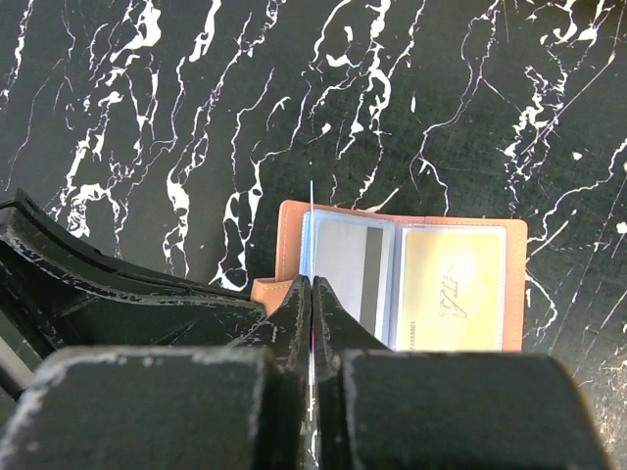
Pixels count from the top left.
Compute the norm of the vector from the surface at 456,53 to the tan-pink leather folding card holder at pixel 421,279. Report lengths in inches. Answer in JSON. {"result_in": 5.8}
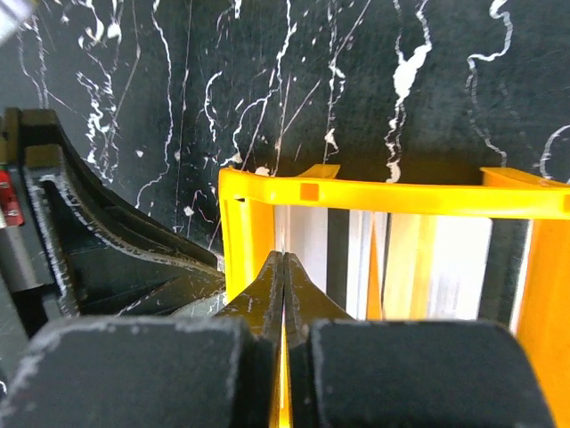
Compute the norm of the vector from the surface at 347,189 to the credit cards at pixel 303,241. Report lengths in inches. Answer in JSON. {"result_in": 3.2}
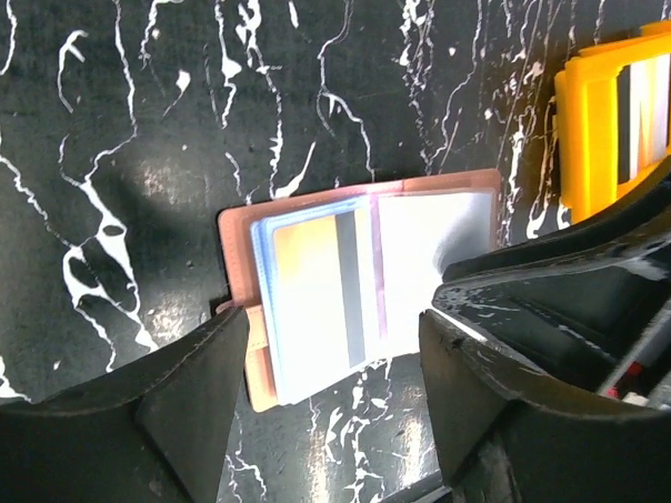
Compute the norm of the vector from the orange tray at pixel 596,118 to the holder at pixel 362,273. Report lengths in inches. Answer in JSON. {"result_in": 7.4}
